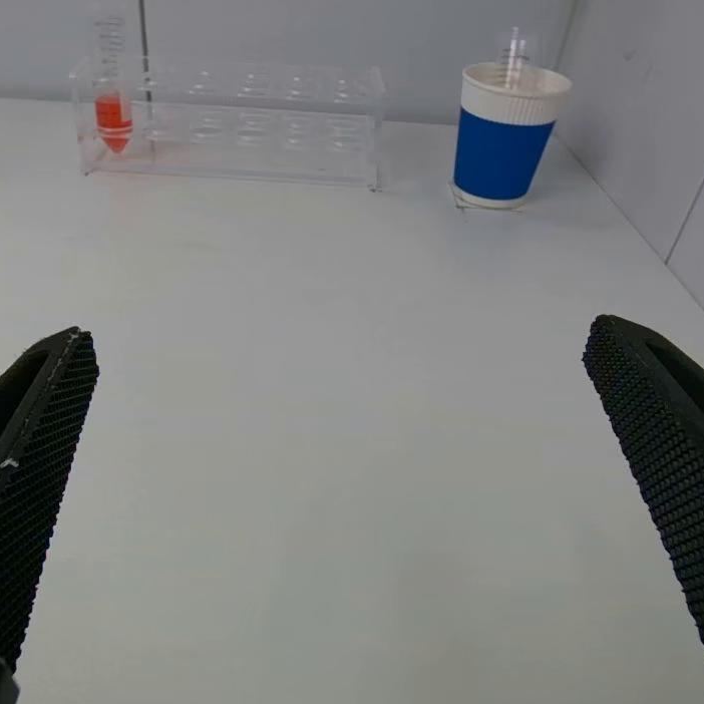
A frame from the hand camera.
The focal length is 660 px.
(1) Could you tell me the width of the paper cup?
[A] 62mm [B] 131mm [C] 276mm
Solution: A
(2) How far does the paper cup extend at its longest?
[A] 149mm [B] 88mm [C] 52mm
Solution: B
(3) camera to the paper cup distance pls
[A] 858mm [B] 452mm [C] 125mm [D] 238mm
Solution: B
